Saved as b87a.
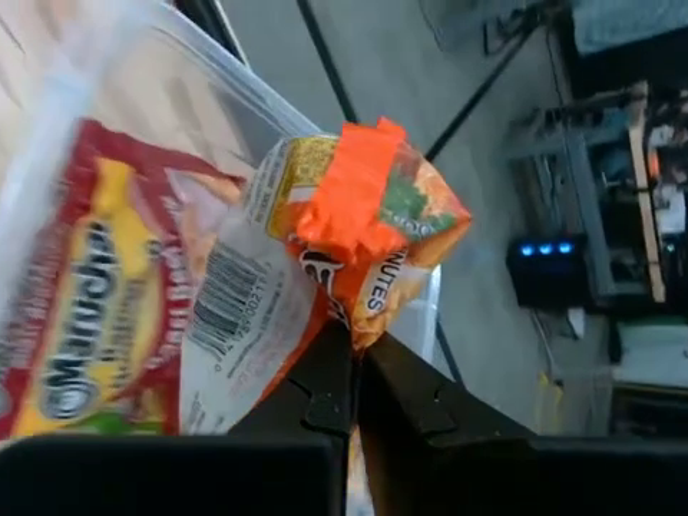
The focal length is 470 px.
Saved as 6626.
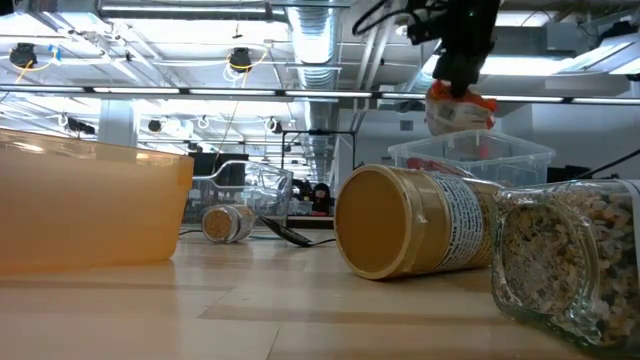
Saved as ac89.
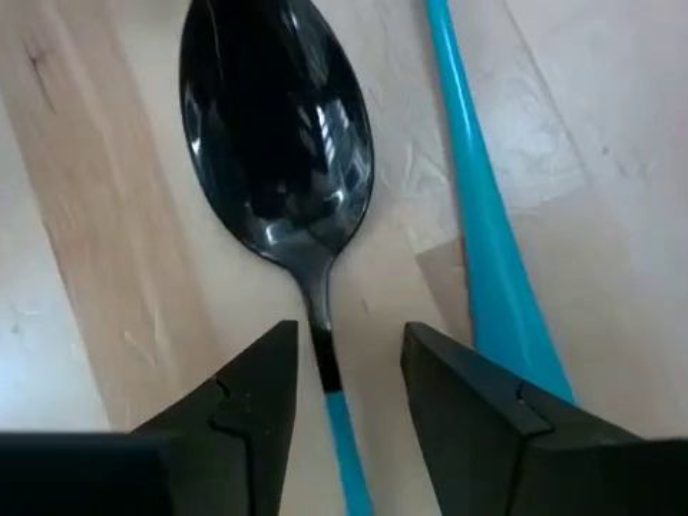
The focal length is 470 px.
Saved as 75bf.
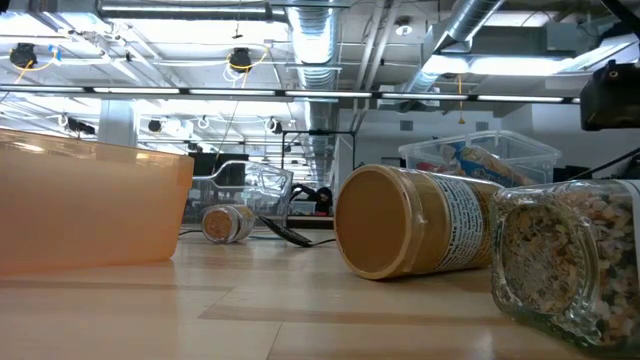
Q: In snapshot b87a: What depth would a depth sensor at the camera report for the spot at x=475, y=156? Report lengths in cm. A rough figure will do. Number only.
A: 311
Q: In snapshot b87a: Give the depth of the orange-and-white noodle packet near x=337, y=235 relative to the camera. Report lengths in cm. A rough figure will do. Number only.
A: 9
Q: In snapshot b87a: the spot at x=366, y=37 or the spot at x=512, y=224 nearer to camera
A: spot at x=366, y=37
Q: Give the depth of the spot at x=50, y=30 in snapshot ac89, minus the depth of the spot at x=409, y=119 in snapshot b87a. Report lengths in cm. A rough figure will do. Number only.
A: -236
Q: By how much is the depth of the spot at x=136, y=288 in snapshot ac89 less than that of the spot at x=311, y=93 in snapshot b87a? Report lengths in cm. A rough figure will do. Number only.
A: 175
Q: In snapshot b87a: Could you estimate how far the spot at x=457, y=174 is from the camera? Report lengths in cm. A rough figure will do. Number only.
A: 289
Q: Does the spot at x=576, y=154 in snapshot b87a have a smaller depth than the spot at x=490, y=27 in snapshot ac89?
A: No
